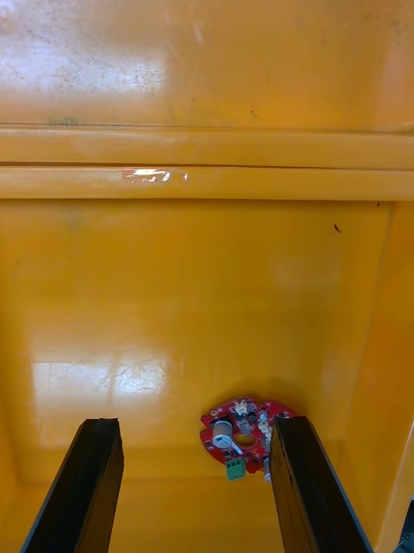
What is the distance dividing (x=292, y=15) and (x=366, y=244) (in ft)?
0.505

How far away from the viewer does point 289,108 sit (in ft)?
0.697

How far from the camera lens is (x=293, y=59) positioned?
0.203 meters

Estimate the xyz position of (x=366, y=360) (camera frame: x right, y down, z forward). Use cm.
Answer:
(13.5, 7.4, 27.1)

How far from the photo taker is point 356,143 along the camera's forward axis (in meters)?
0.160

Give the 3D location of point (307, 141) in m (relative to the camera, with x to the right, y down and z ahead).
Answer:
(0.051, -0.060, 0.159)

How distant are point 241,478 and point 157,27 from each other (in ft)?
1.198

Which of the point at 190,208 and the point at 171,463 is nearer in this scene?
the point at 190,208

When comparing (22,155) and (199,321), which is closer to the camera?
(22,155)

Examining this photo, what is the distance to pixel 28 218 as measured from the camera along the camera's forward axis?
229 mm

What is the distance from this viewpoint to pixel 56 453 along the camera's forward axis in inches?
11.97

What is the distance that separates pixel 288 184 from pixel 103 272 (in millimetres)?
145

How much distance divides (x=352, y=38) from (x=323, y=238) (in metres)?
0.123

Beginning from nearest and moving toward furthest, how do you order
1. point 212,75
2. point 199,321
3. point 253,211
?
1. point 212,75
2. point 253,211
3. point 199,321

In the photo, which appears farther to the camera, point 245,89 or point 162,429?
point 162,429

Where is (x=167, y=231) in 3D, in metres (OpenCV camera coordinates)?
(-0.022, -0.026, 0.236)

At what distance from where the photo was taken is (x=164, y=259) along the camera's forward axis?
24.3 centimetres

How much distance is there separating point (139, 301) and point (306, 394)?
0.164 meters

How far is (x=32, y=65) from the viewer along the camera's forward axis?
0.199 meters

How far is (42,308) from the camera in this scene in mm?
253

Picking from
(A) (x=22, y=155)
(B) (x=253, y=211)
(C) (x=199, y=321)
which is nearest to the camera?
(A) (x=22, y=155)

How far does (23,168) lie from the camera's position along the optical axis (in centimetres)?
15.9

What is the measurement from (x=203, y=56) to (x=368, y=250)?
0.563 feet
